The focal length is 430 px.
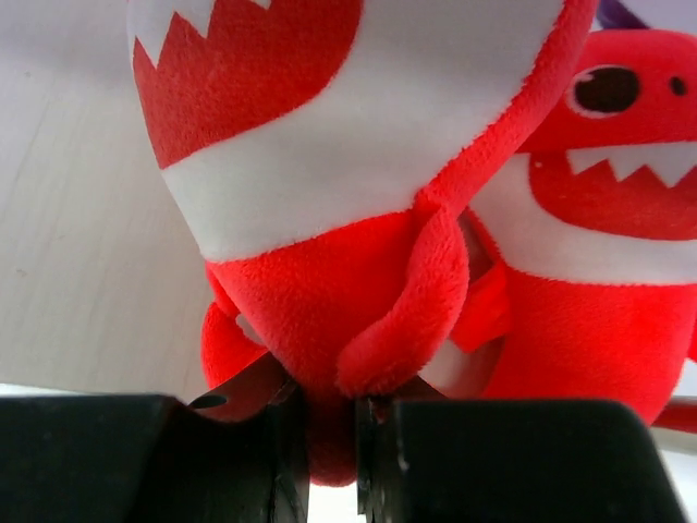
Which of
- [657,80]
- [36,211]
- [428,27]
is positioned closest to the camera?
[428,27]

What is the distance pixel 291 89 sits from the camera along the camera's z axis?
3.13 inches

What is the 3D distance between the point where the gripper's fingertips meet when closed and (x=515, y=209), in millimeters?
80

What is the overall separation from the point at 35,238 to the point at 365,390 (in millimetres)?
166

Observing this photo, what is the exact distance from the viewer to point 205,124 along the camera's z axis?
3.27 inches

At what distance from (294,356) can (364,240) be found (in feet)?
0.094

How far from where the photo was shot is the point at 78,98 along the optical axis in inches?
7.67

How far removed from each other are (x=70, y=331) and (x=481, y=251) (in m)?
0.178

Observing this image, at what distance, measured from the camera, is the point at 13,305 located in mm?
169

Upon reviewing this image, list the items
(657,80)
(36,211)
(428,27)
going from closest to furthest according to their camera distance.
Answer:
(428,27)
(657,80)
(36,211)

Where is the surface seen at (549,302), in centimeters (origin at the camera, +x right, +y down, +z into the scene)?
(7.6, 1.4, 16.4)

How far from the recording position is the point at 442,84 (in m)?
0.081

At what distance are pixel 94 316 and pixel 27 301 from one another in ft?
0.084

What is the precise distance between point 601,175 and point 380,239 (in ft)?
0.341

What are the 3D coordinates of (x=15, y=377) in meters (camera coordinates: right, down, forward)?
(-0.128, 0.043, 0.163)

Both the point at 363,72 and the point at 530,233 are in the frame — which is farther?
the point at 530,233

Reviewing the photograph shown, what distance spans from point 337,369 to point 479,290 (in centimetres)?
10.8

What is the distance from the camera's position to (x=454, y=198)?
0.295ft

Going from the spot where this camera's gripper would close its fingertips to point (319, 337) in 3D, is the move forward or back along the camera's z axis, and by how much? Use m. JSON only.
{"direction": "back", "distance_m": 0.060}

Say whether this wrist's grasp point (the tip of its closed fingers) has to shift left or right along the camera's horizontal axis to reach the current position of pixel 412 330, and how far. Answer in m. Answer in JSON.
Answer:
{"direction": "right", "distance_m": 0.017}

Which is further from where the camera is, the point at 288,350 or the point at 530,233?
the point at 530,233

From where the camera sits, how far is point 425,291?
0.084m

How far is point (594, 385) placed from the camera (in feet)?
0.525

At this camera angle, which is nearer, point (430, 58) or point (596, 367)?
point (430, 58)

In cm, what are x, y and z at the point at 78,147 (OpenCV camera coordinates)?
(-12.1, -5.2, 19.0)

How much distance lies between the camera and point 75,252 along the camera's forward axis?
0.586 feet

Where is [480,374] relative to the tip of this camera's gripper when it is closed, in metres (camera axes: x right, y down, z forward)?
(0.064, 0.030, 0.045)
